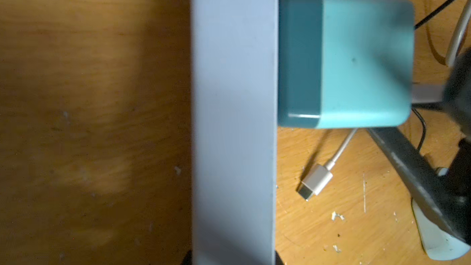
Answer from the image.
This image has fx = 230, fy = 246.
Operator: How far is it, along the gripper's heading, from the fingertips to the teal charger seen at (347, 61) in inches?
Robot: 0.3 inches.
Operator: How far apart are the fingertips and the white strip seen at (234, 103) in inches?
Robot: 2.6 inches.
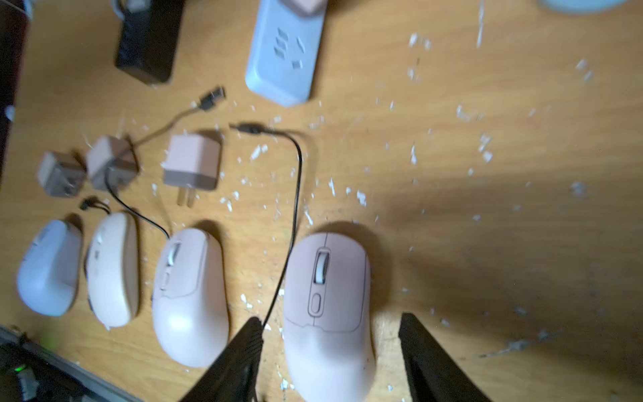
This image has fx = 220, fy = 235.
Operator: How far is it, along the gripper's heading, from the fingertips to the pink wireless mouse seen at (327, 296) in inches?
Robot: 1.3 inches.
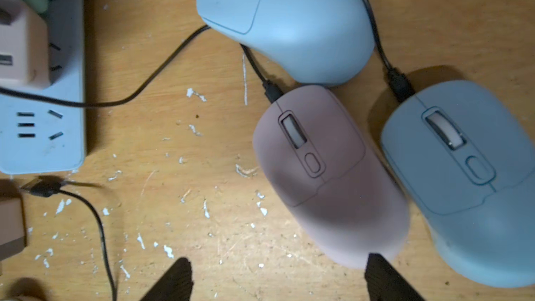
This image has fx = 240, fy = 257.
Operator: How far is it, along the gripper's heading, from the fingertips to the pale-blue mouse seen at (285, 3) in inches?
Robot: 2.8 inches.
